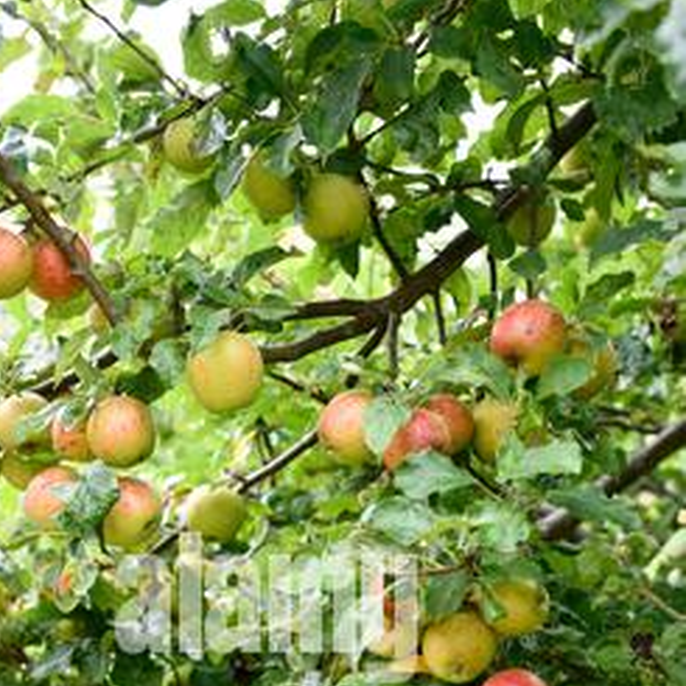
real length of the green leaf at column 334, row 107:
0.09 m
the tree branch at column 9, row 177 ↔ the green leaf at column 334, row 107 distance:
0.28 m
